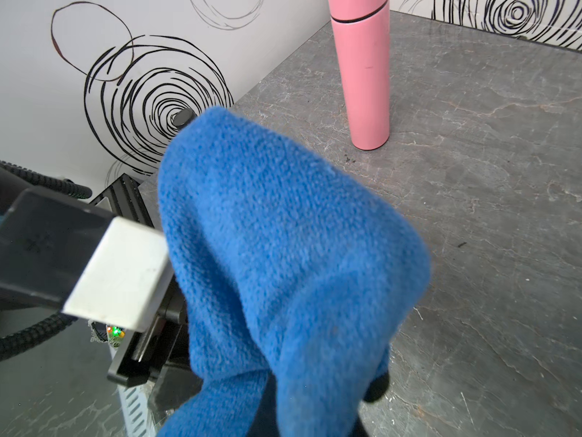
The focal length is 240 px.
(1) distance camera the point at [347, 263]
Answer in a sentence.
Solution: The point at [347, 263] appears at a camera distance of 6.1 cm.
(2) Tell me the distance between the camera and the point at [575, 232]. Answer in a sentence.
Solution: The point at [575, 232] appears at a camera distance of 26.1 cm.
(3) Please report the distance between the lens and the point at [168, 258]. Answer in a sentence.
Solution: The camera sees the point at [168, 258] at a depth of 8.6 cm.
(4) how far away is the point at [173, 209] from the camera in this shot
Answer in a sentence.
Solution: The estimated depth of the point at [173, 209] from the camera is 7.7 cm.
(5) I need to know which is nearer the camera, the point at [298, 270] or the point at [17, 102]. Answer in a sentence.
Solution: Comparing the point at [298, 270] and the point at [17, 102], the smaller distance from the camera belongs to the point at [298, 270].
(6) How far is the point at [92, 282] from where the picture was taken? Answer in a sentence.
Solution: The distance between the lens and the point at [92, 282] is 7.8 cm.
